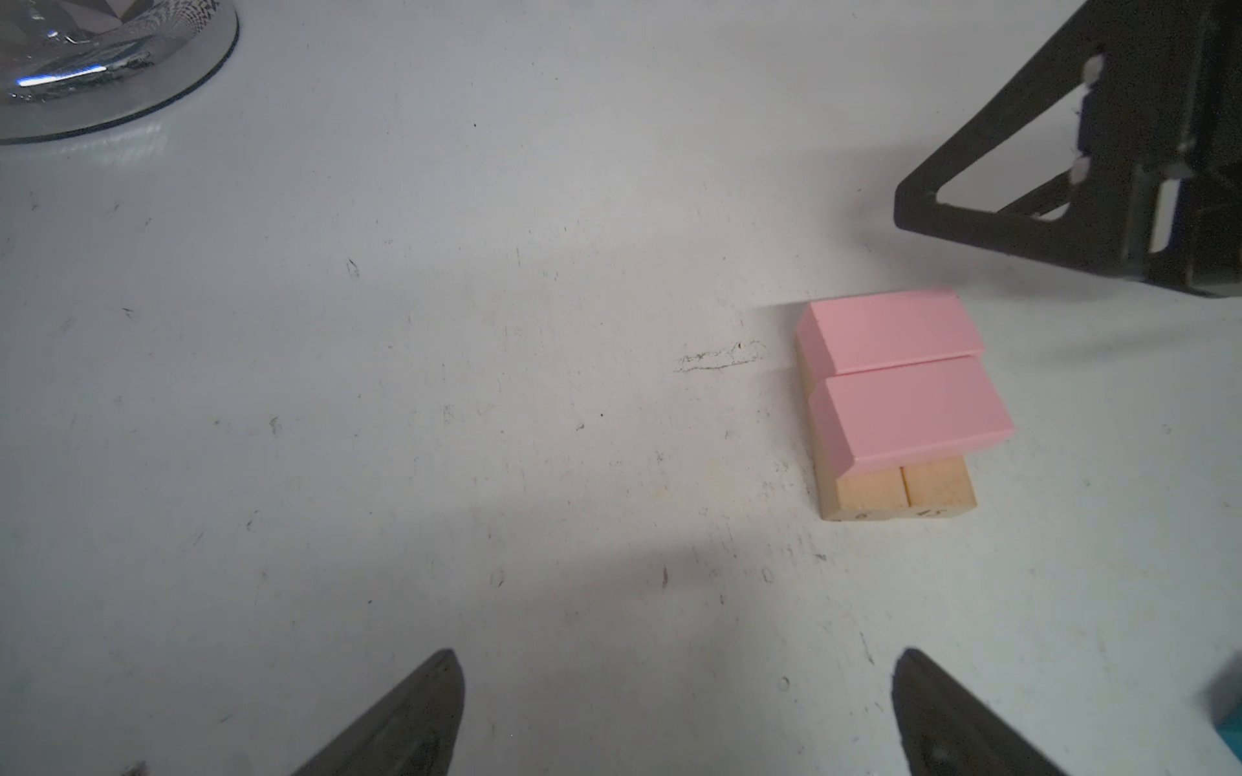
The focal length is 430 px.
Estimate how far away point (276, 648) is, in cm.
12.4
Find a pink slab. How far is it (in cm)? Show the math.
Position in the image: (916, 413)
Edge pixels: (817, 430), (1001, 401)
Size in pixels = sqrt((1001 - 817)**2 + (430 - 401)**2) = 186 px
Physical size ~ 6.5 cm
Depth = focal length * physical size / size in pixels = 430 * 6.5 / 186 = 15.0 cm
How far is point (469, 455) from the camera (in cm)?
15.2
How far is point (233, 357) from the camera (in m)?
0.160
